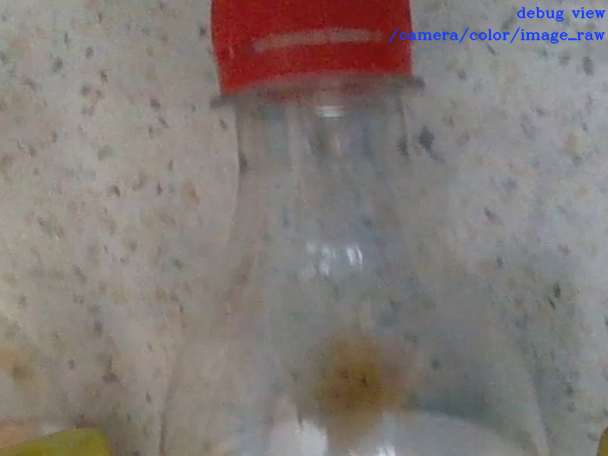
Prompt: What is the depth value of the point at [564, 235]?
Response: 0.120 meters.

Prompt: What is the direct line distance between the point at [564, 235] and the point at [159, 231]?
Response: 0.085 meters.

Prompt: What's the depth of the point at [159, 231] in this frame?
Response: 0.132 meters.

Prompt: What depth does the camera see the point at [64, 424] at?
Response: 0.140 meters.

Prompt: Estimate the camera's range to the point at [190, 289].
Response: 0.132 meters.

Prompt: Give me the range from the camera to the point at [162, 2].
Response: 0.125 meters.

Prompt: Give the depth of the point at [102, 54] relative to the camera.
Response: 0.128 meters.

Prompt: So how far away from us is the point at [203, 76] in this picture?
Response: 0.126 meters.

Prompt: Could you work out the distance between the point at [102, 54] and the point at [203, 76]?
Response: 0.022 meters.

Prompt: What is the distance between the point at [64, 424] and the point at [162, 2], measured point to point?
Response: 0.096 meters.

